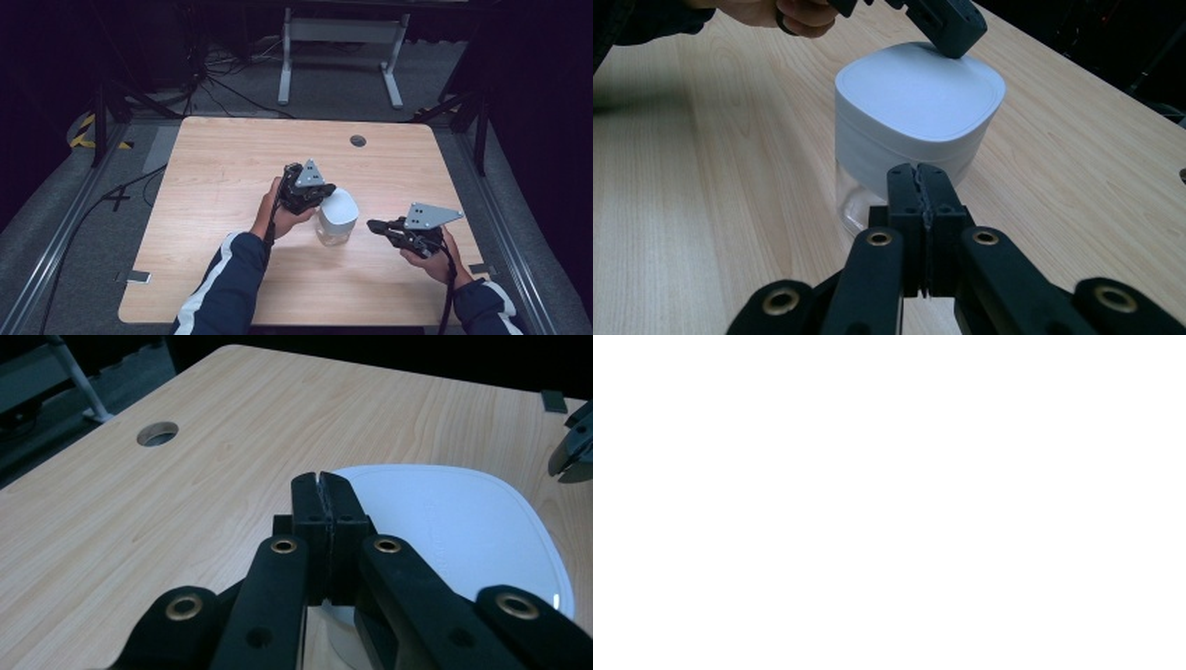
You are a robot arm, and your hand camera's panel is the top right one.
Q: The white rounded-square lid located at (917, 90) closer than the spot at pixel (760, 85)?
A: yes
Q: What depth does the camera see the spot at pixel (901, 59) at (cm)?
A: 16.9 cm
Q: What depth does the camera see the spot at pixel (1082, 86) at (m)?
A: 0.417 m
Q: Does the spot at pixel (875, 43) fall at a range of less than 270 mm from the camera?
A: no
